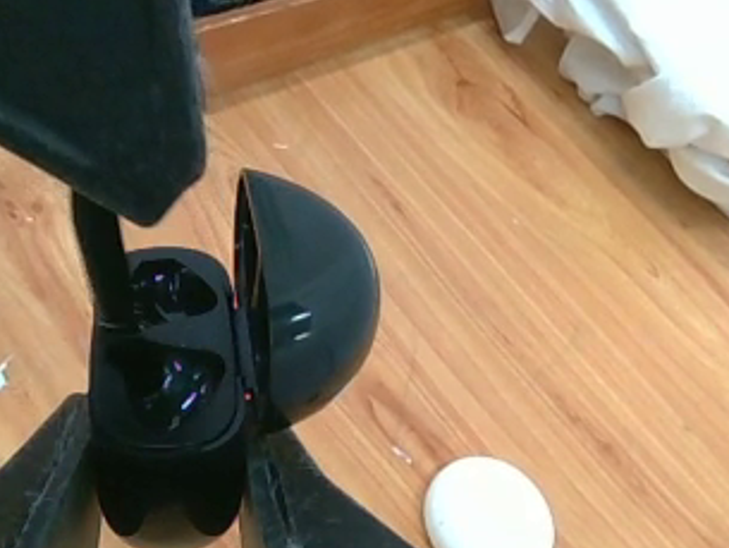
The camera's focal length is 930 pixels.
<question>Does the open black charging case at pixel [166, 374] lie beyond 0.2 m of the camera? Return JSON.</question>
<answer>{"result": false}</answer>
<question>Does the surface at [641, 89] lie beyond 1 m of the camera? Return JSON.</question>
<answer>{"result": false}</answer>
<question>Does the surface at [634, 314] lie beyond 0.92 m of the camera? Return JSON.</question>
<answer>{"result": false}</answer>
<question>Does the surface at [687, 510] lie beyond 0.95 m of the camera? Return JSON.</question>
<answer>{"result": false}</answer>
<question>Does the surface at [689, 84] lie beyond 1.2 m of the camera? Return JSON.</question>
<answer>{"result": false}</answer>
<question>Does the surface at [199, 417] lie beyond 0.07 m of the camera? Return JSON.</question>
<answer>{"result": true}</answer>
